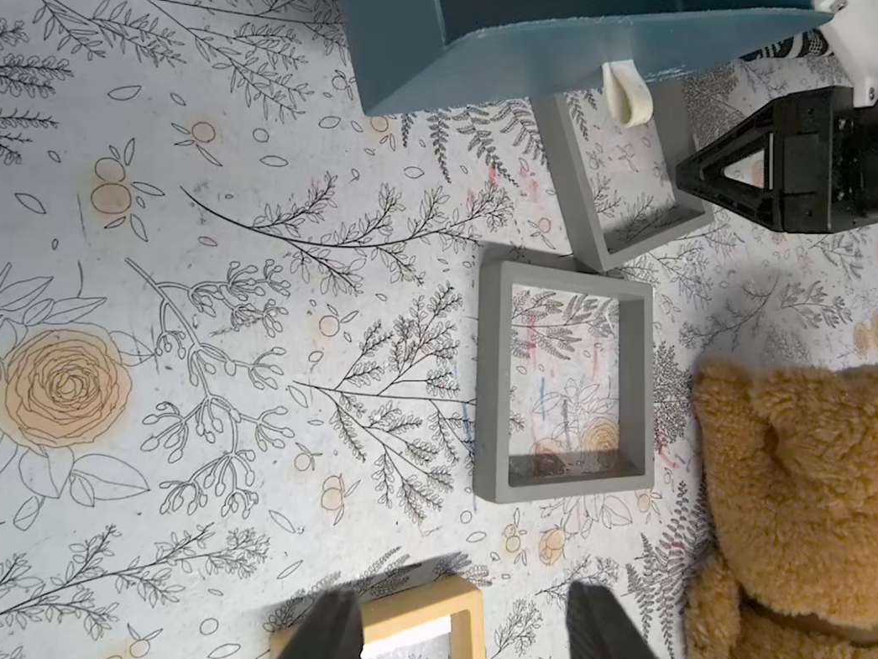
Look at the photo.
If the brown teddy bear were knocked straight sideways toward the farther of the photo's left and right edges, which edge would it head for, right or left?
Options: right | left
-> left
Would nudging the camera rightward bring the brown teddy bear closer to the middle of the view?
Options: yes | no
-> yes
